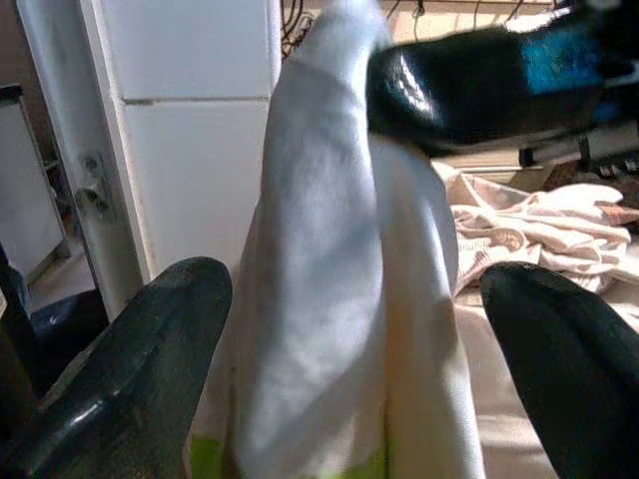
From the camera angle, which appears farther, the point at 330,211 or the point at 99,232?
the point at 99,232

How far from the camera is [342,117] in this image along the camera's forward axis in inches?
3.78

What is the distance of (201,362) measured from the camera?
0.280ft

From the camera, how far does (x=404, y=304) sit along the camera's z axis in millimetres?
99

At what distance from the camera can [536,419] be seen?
8.2cm

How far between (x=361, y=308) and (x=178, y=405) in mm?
47

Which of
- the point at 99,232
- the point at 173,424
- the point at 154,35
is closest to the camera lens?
the point at 173,424

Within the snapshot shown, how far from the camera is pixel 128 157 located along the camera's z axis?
36.9 centimetres

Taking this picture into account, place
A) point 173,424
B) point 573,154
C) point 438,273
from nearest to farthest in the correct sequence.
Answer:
point 173,424 < point 438,273 < point 573,154

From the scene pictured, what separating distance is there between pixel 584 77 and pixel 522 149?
29 mm

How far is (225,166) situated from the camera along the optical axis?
381 mm

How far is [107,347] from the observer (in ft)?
0.206

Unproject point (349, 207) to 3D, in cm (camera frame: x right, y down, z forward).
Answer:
(0.6, -0.8, 9.7)

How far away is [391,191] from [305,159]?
22 millimetres

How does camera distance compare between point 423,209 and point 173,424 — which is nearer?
point 173,424

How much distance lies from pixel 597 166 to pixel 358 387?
0.098 metres

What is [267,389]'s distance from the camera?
97mm

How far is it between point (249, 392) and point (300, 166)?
0.056m

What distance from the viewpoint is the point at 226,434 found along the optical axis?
10.6 cm

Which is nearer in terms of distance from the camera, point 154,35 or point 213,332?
point 213,332

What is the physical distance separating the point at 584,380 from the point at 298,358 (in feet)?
0.190

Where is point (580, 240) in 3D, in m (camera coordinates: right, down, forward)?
(0.228, 0.002, 0.357)

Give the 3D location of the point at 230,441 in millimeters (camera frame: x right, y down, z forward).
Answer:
(-24, 52, 105)
